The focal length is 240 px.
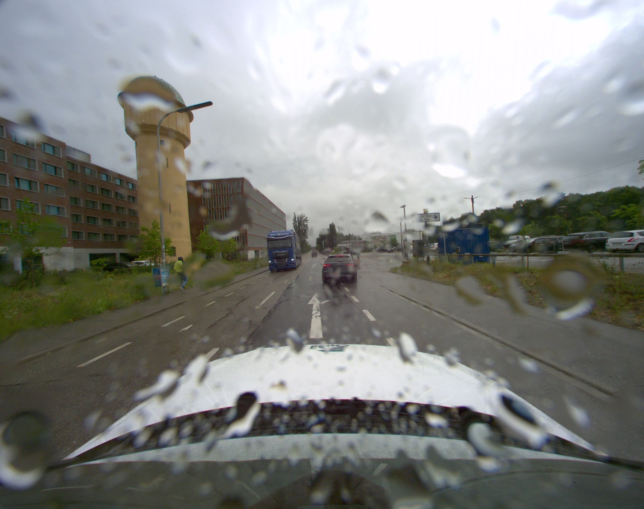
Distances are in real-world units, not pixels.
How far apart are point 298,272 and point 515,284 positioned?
15109 millimetres

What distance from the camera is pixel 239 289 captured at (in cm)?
1164

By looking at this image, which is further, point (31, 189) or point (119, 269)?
point (31, 189)

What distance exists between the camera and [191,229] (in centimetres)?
6104

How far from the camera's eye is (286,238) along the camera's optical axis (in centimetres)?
2280

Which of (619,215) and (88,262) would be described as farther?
(88,262)

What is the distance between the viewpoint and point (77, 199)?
141 ft

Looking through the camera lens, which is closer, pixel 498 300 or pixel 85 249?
pixel 498 300

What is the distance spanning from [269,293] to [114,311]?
5.21 meters

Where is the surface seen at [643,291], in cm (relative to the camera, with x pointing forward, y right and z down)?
(460, 604, 72)

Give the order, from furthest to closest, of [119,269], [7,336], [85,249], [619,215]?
[85,249] > [119,269] > [619,215] > [7,336]

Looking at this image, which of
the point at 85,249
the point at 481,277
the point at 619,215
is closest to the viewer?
the point at 619,215

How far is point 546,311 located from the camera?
16.3 ft

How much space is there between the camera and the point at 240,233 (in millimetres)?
61032

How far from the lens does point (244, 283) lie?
14.7 m

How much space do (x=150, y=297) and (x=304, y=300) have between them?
23.7ft

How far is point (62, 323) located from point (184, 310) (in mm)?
2907

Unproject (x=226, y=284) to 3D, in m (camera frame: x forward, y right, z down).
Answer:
(14.62, -6.07, 1.86)

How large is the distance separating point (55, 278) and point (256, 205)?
192 ft

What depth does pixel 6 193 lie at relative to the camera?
30.5m

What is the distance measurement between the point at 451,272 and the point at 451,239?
20.4 ft

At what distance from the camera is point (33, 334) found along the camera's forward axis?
19.5ft

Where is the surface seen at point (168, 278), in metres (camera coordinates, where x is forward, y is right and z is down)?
(11.65, -7.66, 1.21)
